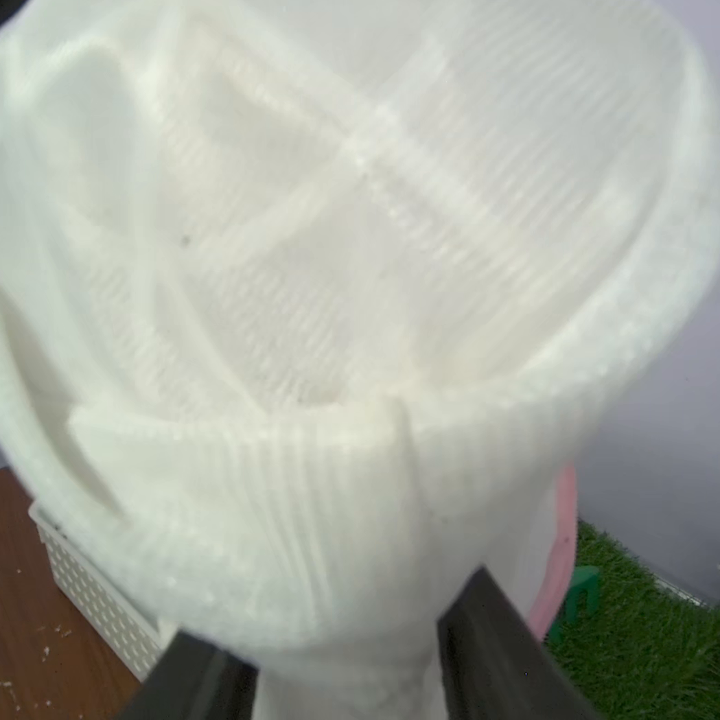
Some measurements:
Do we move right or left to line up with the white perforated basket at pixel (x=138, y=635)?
left

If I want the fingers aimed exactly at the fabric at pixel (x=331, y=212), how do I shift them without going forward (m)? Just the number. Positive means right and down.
[-0.001, -0.072]

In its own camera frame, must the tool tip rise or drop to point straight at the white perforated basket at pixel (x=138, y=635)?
down

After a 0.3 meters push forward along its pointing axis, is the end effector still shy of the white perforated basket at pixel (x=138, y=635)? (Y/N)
N.

